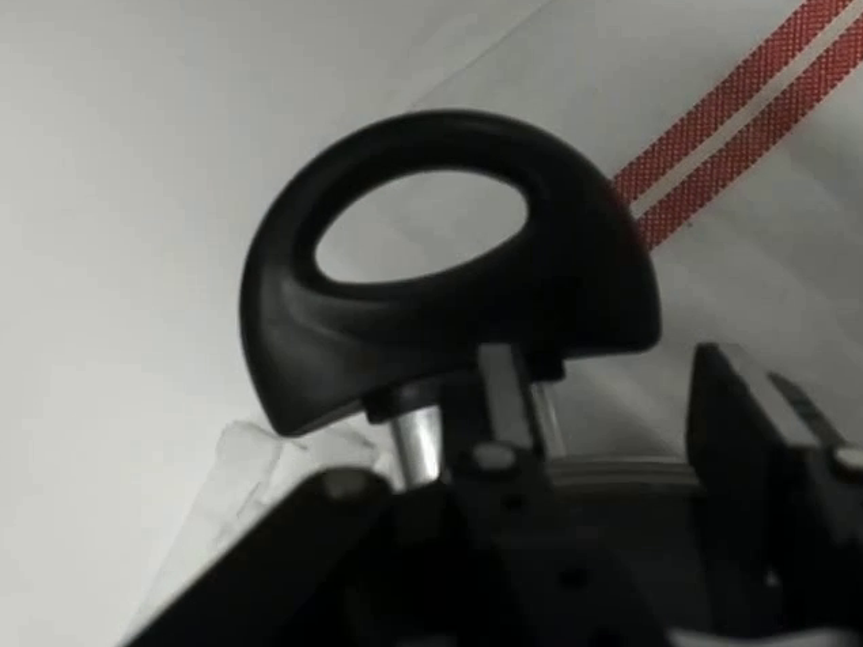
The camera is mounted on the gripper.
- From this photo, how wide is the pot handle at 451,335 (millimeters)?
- 51 mm
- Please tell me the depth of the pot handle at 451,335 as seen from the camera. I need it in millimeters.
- 188 mm
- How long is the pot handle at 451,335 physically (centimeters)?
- 7.9 cm
